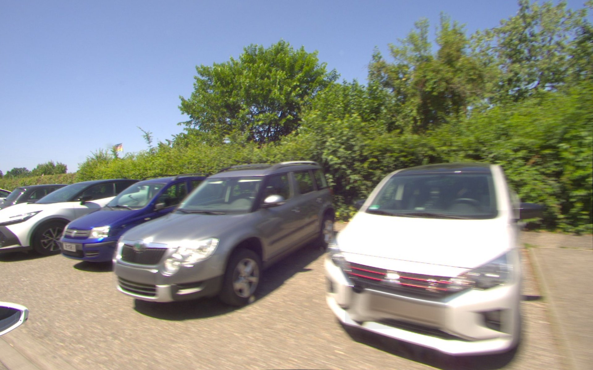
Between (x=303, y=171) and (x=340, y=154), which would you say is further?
(x=340, y=154)

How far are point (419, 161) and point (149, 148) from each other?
43.9 feet

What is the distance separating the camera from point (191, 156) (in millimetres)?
11862

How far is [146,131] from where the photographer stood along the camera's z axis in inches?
579

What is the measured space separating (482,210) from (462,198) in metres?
0.29

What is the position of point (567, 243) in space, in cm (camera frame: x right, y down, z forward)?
(458, 86, 513)

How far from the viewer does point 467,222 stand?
2.74 meters

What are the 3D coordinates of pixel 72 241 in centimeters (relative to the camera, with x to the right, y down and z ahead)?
(-384, 84, 519)

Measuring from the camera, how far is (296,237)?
488 cm

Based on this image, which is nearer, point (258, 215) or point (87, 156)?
point (258, 215)

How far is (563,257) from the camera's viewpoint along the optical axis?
175 inches

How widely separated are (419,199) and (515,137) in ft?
12.0

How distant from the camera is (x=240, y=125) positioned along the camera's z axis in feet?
56.3

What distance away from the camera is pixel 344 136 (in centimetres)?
839

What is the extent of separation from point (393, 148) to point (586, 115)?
11.5 ft

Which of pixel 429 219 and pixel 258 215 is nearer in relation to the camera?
pixel 429 219

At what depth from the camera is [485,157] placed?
6.40 m

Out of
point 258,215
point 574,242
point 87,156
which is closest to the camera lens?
point 258,215

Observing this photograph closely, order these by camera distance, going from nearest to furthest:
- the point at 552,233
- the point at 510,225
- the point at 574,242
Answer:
the point at 510,225, the point at 574,242, the point at 552,233

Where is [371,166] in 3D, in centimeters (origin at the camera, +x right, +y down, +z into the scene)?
(190, -59, 770)

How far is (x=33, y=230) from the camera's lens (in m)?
6.37

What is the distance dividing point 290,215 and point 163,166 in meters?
9.91

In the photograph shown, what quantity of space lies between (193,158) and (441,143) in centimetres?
882
